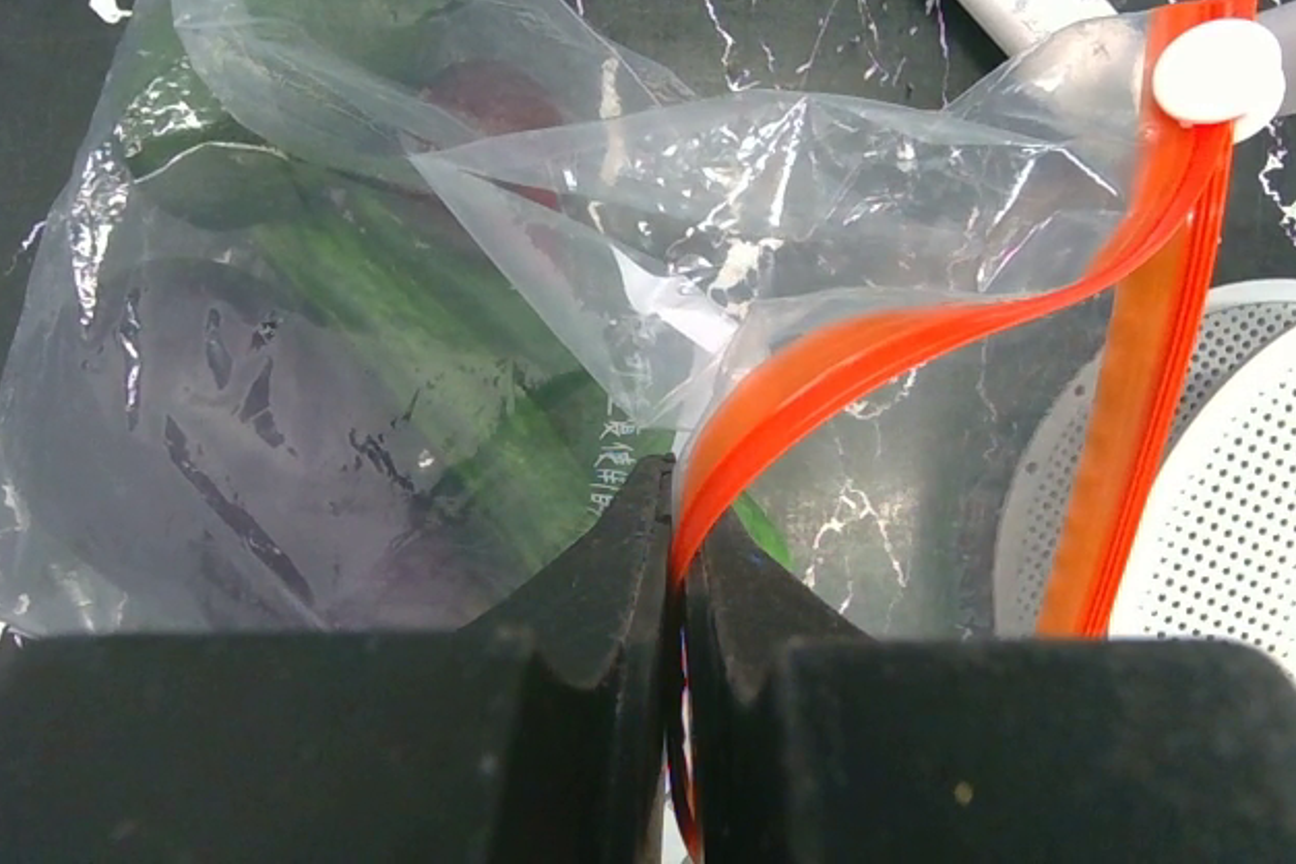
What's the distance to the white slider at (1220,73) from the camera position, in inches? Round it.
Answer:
roughly 5 inches
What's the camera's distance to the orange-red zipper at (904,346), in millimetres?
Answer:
roughly 123 millimetres
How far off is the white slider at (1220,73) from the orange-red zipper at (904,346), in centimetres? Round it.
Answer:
roughly 6 centimetres
